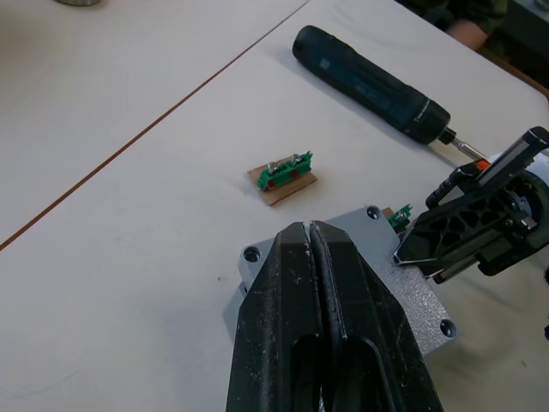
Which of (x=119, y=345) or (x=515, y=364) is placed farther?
(x=515, y=364)

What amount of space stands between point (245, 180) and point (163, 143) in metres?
0.063

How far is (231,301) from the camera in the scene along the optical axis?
0.627ft

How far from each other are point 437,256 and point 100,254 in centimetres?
17.7

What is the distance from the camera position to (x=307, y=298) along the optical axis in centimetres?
6.5

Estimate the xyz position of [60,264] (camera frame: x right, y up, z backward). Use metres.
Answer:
(-0.111, -0.030, -0.173)

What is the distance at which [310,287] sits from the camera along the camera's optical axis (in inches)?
2.64

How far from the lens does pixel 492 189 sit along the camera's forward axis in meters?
0.180

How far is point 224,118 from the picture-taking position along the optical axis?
0.271 meters

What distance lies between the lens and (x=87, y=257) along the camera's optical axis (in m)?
0.179

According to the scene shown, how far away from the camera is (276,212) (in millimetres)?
238

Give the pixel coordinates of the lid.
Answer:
(403, 296)

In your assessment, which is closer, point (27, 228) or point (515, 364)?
point (27, 228)

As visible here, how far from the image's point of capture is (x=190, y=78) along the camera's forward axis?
0.283 metres

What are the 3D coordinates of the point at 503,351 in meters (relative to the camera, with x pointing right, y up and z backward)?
(0.162, -0.103, -0.236)

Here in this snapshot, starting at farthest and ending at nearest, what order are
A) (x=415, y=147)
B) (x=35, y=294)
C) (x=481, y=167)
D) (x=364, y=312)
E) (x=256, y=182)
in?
(x=415, y=147) → (x=256, y=182) → (x=481, y=167) → (x=35, y=294) → (x=364, y=312)

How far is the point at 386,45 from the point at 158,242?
358 mm

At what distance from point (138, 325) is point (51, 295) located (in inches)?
1.74
